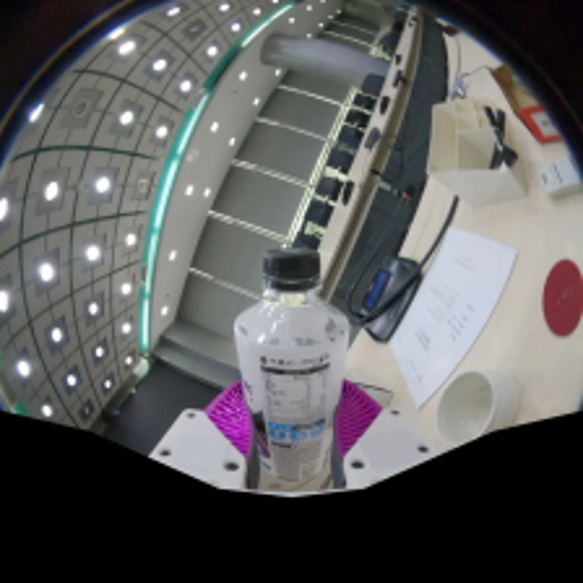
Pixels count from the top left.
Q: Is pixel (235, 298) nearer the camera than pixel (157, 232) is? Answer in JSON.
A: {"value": false}
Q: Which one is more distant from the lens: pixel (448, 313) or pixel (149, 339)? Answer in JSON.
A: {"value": "pixel (149, 339)"}
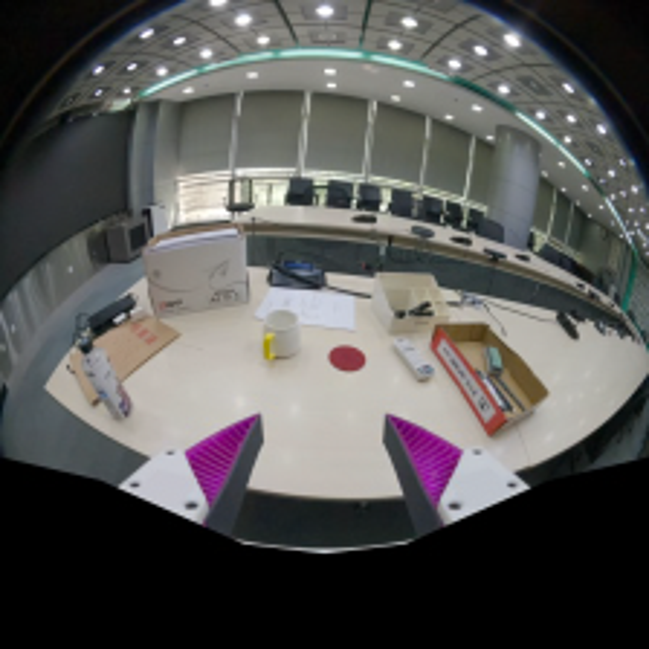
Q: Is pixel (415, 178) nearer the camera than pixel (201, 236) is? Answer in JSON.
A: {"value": false}
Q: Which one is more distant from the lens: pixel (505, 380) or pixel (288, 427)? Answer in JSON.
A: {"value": "pixel (505, 380)"}
